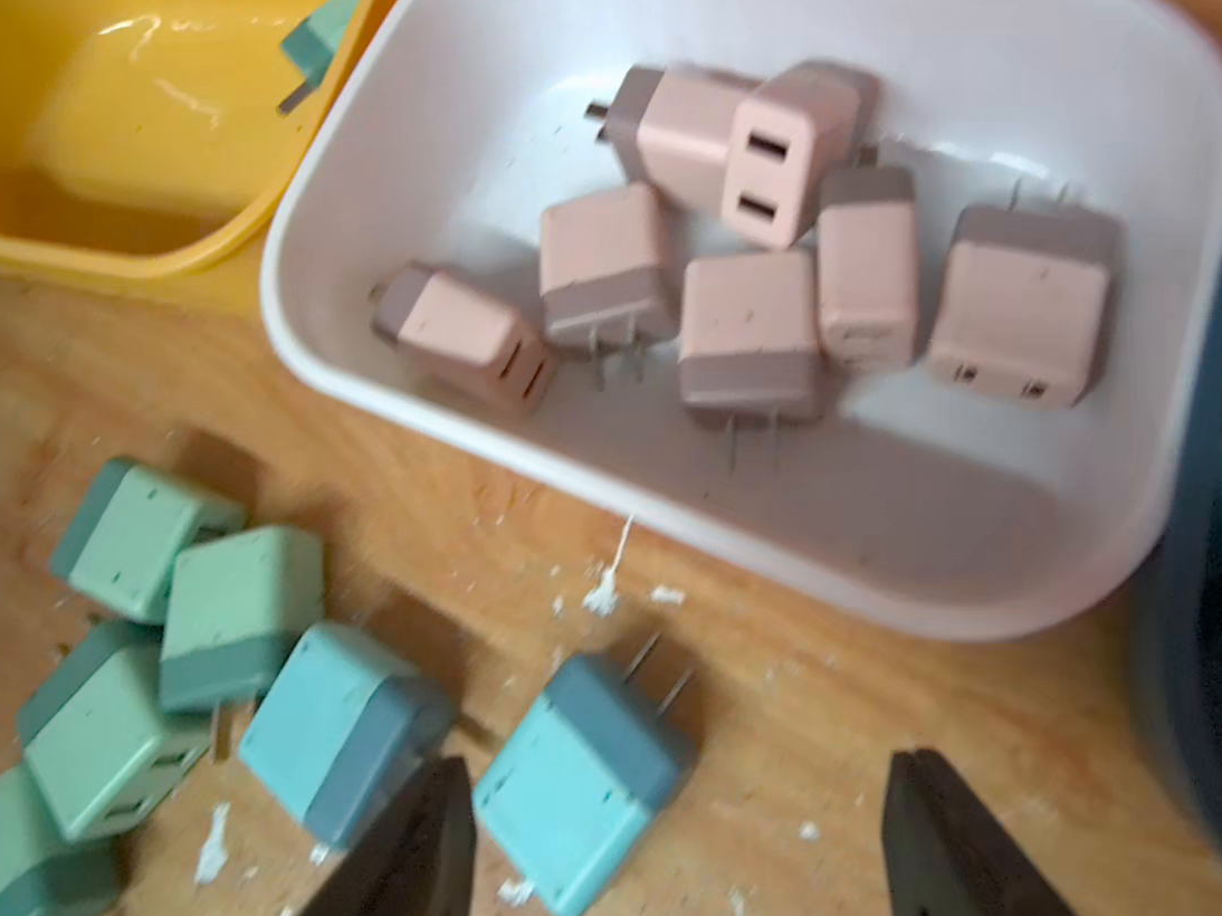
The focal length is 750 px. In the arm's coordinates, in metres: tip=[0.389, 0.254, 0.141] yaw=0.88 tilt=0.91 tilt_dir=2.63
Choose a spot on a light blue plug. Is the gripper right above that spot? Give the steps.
Light blue plug: at (592, 766)
Spot straight below the gripper: (781, 762)
Error right in the image ≈ -0.046 m
Error up in the image ≈ -0.001 m
Image right, in the arm's axes = (cos(yaw), sin(yaw)) = (cos(0.88), sin(0.88)) = (0.637, 0.771)
Image up, in the arm's axes = (-sin(yaw), cos(yaw)) = (-0.771, 0.637)
Move = error right × image right + error up × image up = -0.046 × (0.637, 0.771) + (-0.001) × (-0.771, 0.637) = (-0.029, -0.036) m
Target = tip + move = (0.389, 0.254) + (-0.029, -0.036) = (0.360, 0.218) m
Distance to move = √((-0.029)² + (-0.036)²) = 0.046 m
Lined up (within 0.02 m)? 0.046 ≥ 0.02, so no
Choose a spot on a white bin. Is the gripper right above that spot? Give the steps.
White bin: at (964, 515)
Spot straight below the gripper: (781, 762)
Error right in the image ≈ 0.055 m
Error up in the image ≈ 0.061 m
Image right, in the arm's axes = (cos(yaw), sin(yaw)) = (cos(0.88), sin(0.88)) = (0.637, 0.771)
Image up, in the arm's axes = (-sin(yaw), cos(yaw)) = (-0.771, 0.637)
Move = error right × image right + error up × image up = 0.055 × (0.637, 0.771) + 0.061 × (-0.771, 0.637) = (-0.012, 0.081) m
Target = tip + move = (0.389, 0.254) + (-0.012, 0.081) = (0.377, 0.335) m
Distance to move = √((-0.012)² + 0.081²) = 0.082 m
Lined up (within 0.02 m)? 0.082 ≥ 0.02, so no
